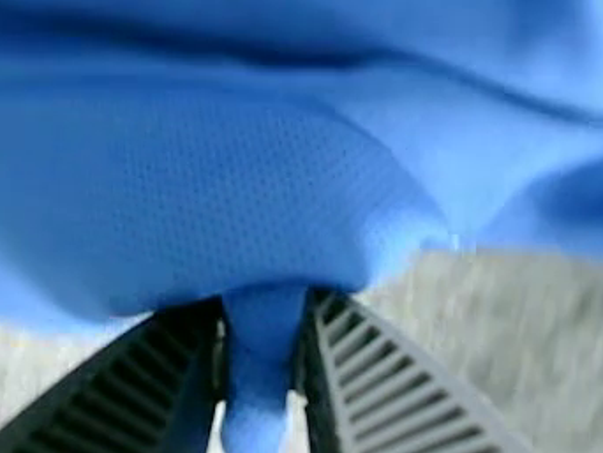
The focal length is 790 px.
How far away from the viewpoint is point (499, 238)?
0.176 metres

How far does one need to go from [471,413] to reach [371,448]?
13mm

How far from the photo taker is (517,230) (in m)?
0.170

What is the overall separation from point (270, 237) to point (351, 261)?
0.043ft

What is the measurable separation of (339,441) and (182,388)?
0.93 inches

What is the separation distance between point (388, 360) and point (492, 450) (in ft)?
0.064

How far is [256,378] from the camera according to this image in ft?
0.406

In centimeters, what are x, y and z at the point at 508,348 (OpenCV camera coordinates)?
(4.9, 2.9, 19.3)

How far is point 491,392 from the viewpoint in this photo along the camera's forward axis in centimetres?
19.8

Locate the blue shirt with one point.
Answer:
[245, 73]

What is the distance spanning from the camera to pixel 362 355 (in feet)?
0.346

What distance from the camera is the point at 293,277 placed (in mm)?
122

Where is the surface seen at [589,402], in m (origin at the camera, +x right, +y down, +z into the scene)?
(0.070, 0.043, 0.199)

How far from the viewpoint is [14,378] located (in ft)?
0.637

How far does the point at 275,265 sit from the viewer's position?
0.122 m
